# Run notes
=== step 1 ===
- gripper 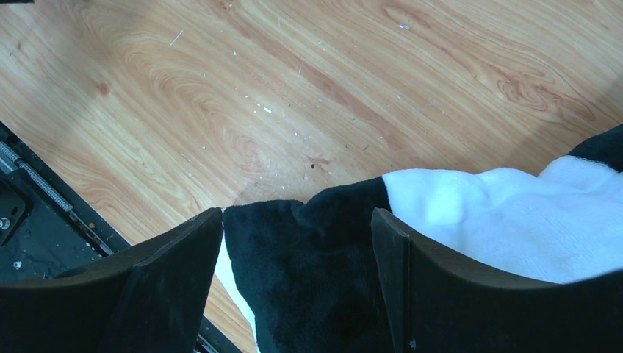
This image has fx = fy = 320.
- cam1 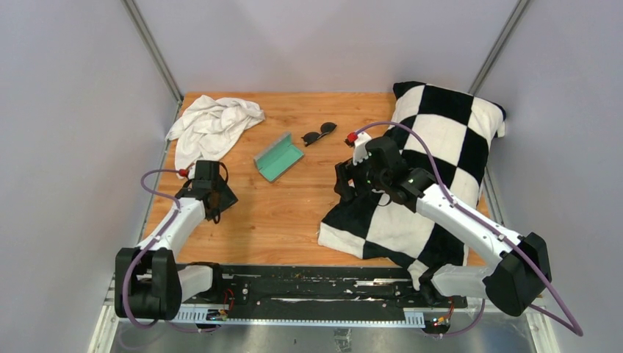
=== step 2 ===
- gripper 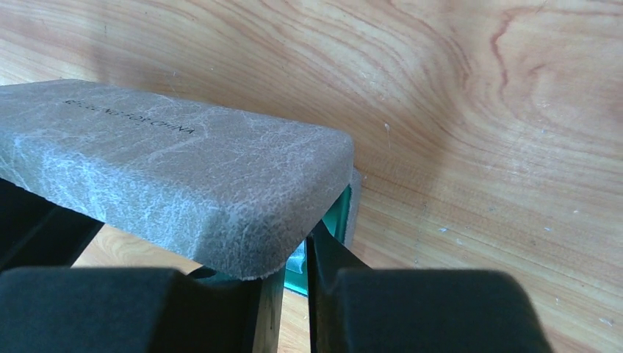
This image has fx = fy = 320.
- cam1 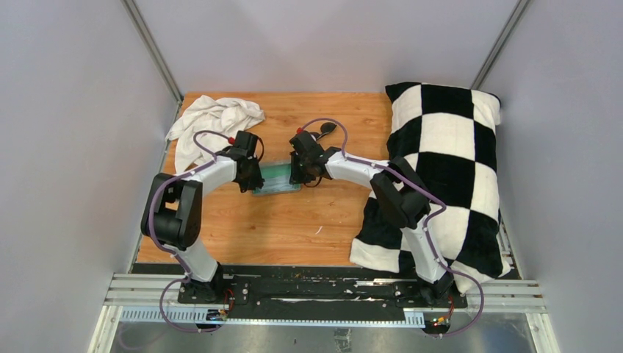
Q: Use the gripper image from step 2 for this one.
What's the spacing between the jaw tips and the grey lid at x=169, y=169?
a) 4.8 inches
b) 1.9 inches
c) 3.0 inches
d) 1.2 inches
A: c)
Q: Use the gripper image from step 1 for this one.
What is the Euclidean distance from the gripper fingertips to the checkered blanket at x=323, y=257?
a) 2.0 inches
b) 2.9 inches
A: b)
